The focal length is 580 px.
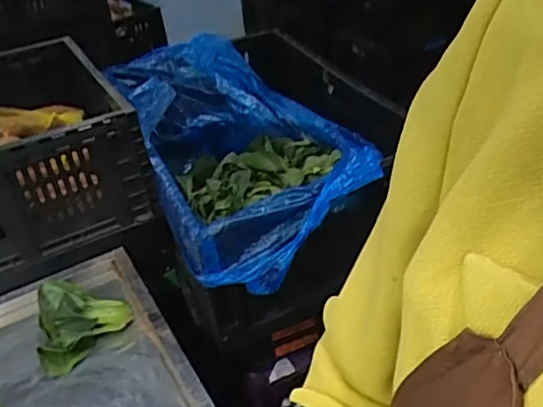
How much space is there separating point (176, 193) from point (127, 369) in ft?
0.763

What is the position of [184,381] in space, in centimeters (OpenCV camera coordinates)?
(-10.3, 21.3, 69.3)

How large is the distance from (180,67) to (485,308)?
1.021 m

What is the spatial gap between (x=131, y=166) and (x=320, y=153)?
38.2 centimetres

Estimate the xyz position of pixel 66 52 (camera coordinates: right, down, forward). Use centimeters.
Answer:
(-34.3, -25.3, 98.6)

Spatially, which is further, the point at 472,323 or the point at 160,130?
the point at 160,130

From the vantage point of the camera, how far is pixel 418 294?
0.242 metres

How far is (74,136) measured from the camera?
791 millimetres

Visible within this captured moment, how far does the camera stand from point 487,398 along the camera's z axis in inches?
8.12

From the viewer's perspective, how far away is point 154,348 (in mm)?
754

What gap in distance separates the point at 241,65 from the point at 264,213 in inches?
21.44

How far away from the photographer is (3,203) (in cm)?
78.9

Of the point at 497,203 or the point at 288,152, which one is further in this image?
the point at 288,152

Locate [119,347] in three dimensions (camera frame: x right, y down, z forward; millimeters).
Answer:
(-205, 195, 792)

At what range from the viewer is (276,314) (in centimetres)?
84.9

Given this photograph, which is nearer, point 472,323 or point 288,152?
point 472,323

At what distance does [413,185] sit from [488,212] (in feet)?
0.184

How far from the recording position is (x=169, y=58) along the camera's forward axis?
114.0 cm

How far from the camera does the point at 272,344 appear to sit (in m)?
0.984

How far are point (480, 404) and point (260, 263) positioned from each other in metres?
0.524

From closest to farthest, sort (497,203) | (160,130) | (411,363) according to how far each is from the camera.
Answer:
(497,203)
(411,363)
(160,130)

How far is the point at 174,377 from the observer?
71.6 centimetres

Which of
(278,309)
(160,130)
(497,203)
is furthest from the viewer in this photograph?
(160,130)
